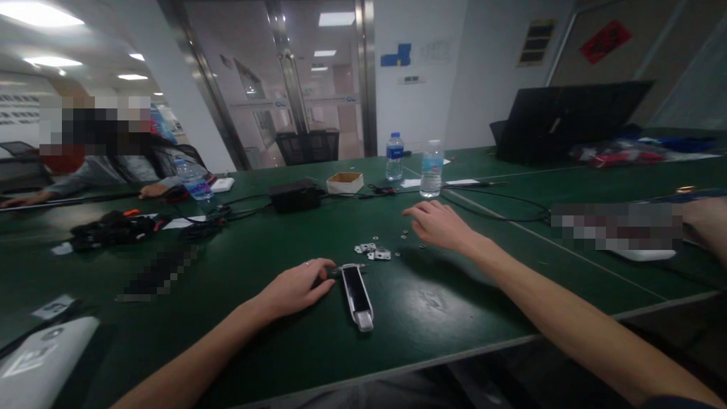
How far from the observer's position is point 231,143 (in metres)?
2.556

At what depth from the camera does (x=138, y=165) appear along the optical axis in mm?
1113

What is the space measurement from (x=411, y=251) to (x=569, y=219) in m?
0.366

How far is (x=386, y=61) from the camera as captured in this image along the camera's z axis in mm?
2408

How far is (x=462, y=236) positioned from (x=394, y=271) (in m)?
0.139

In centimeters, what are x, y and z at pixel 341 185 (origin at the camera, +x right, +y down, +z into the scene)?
(-7.6, -8.3, 75.0)

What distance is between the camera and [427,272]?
0.388 m

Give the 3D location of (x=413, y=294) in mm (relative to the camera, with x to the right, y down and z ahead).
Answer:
(75, 184, 345)

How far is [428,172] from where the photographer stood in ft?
2.143

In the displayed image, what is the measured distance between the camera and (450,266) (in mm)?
401

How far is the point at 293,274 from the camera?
329mm

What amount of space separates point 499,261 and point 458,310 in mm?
108

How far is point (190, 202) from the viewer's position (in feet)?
2.809

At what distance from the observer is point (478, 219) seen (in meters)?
0.578

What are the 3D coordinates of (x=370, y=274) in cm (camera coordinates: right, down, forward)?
(1.2, 16.1, 38.7)
